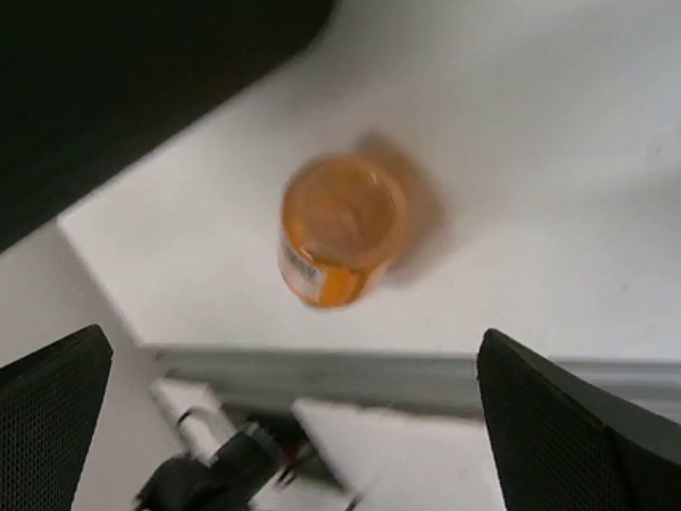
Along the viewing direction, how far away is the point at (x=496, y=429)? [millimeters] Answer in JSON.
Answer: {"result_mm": 134}
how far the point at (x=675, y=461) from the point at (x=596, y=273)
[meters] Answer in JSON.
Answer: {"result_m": 0.22}
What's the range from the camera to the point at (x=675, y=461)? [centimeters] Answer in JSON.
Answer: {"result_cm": 7}
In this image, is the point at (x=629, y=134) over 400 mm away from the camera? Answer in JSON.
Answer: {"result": false}
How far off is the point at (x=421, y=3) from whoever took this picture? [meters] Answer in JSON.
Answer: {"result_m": 0.26}
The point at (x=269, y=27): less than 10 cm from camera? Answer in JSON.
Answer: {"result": false}
